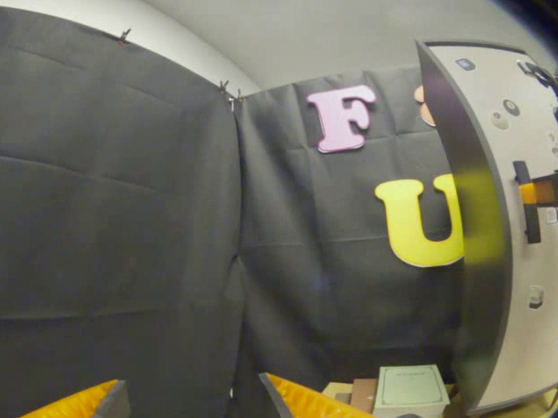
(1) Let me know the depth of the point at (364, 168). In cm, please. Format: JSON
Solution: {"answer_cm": 96.7}
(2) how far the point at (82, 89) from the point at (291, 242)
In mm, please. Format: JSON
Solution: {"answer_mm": 843}
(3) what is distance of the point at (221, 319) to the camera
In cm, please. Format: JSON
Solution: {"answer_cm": 84.3}
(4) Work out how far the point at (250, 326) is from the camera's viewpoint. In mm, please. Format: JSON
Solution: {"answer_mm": 926}
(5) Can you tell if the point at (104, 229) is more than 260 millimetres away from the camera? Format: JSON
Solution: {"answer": true}
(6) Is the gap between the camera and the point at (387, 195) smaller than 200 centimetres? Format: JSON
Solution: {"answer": true}
